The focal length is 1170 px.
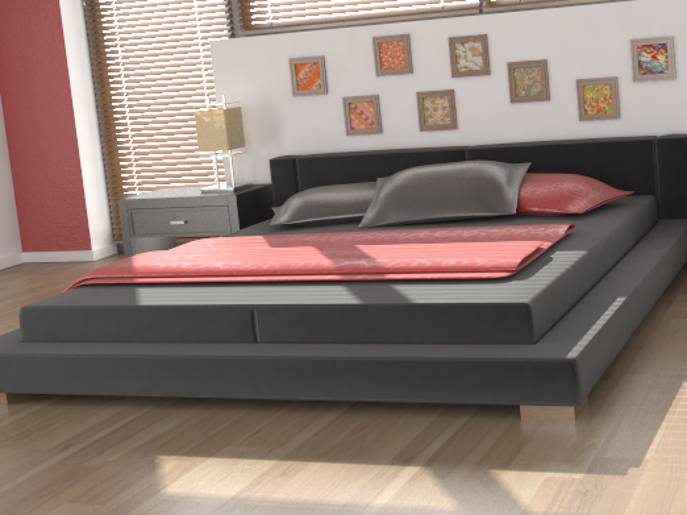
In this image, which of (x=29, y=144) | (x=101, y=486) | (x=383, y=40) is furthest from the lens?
(x=29, y=144)

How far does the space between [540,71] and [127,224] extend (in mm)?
2281

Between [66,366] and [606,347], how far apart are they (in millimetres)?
1750

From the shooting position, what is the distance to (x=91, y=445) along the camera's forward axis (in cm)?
357

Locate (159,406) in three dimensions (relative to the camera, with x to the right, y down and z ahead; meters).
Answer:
(-0.59, 0.48, 3.89)

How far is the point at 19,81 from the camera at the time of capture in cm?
700

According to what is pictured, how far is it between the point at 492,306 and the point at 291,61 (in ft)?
9.81

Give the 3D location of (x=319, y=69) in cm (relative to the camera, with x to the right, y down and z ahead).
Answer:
(-13, -98, 605)

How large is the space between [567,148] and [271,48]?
1.72 meters

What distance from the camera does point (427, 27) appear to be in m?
5.76

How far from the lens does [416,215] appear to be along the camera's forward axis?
5.05 metres

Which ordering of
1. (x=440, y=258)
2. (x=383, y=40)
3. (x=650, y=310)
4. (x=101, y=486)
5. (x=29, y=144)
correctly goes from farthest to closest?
(x=29, y=144)
(x=383, y=40)
(x=650, y=310)
(x=440, y=258)
(x=101, y=486)

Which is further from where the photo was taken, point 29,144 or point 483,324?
point 29,144

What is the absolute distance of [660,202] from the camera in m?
5.25

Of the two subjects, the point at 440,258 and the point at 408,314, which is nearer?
the point at 408,314

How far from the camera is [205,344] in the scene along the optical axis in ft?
12.7

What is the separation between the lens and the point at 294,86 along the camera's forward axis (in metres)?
6.12

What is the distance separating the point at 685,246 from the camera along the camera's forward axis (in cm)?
488

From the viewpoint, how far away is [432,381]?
3391 millimetres

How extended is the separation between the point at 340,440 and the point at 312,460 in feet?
0.51

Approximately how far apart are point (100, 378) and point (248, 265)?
2.17 ft

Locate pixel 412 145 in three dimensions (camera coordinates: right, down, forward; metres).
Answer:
(0.35, -0.57, 5.92)

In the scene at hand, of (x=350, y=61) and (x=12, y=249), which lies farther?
(x=12, y=249)
